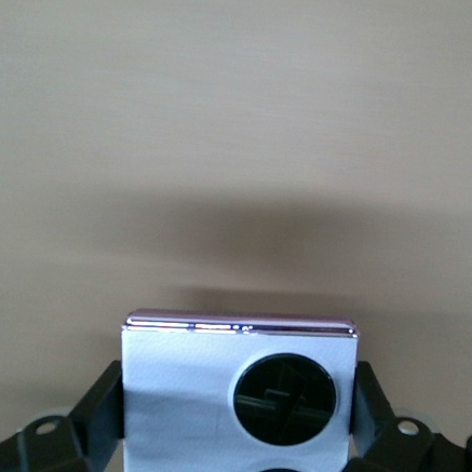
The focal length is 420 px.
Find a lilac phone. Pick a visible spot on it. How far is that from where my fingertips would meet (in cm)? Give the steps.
Where the fingertips would meet: at (240, 375), depth ≈ 16.4 cm
Lilac phone: at (240, 387), depth ≈ 12.7 cm
Ahead = object depth - fingertip depth = 12.7 - 16.4 = -3.7 cm
Right of the fingertips ≈ 0.2 cm
Down from the fingertips ≈ -1.1 cm
Straight-line distance = √(ahead² + right² + down²) = √((-3.7)² + 0.2² + (-1.1)²) = 3.9 cm
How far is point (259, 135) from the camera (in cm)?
19.2
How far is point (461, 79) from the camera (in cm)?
18.9
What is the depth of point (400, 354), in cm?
20.9
